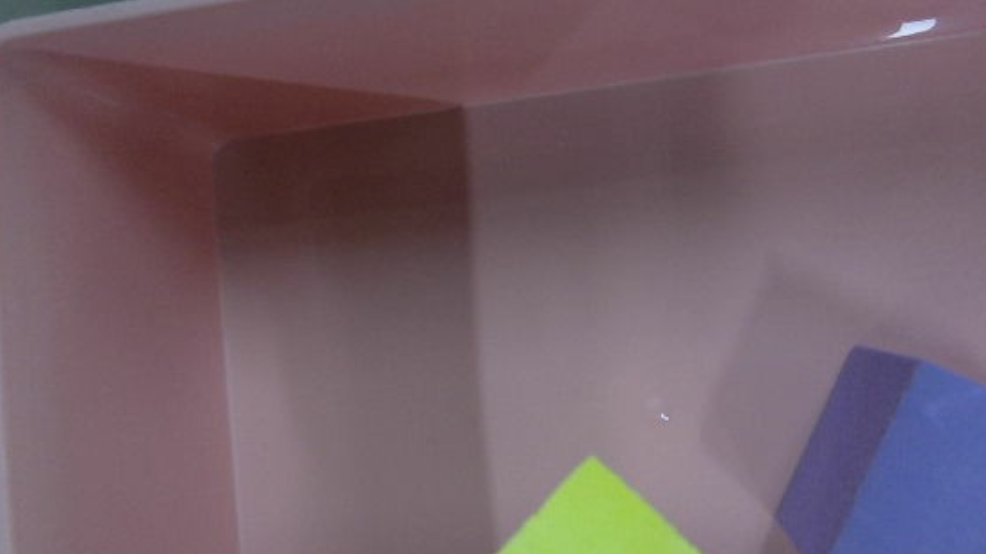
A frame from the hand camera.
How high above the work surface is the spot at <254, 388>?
It's 0mm up.
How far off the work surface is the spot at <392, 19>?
Its height is 73mm.
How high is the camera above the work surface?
The camera is at 277mm.
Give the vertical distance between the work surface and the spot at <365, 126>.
It's 0mm up.
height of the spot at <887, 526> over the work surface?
Its height is 69mm.
